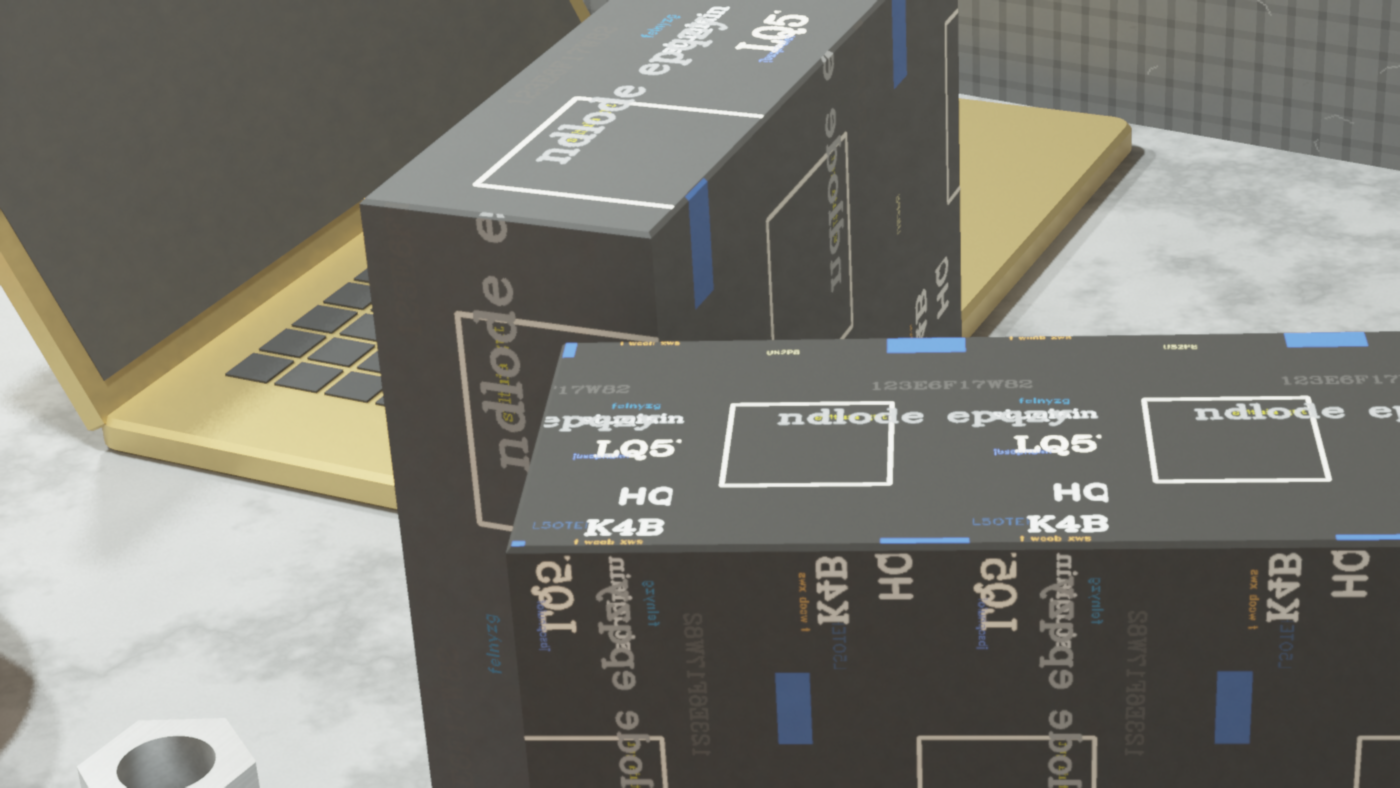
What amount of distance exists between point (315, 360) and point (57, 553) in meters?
0.116

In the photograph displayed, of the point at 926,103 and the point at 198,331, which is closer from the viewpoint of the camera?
the point at 926,103

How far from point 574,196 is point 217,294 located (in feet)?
1.457

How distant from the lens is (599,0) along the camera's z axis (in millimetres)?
1163

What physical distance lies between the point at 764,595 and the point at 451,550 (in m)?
0.136

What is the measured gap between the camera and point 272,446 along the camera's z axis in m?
0.821

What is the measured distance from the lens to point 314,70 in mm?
965

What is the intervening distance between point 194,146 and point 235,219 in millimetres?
28

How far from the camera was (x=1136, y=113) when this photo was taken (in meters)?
1.040

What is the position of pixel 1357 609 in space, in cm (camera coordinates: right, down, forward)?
(9.2, 3.0, 37.7)

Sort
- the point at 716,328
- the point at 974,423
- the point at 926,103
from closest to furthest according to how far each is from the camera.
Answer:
the point at 974,423 < the point at 716,328 < the point at 926,103

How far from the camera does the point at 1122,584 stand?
1.241 ft

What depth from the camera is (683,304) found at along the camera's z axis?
1.562 ft

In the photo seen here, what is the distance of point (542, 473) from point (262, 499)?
0.429 metres

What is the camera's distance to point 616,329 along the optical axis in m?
0.470

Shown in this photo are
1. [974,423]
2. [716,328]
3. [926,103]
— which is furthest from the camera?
[926,103]

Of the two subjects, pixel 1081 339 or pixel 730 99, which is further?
pixel 730 99

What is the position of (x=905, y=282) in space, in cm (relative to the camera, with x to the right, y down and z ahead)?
(4.6, -2.5, 59.8)

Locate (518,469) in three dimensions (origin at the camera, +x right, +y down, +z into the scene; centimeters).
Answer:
(-3.3, 1.4, 49.2)

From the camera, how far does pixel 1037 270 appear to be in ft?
3.051

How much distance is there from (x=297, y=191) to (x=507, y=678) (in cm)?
45.4

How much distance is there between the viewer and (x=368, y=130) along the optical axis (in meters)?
0.978

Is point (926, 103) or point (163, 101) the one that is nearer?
point (926, 103)
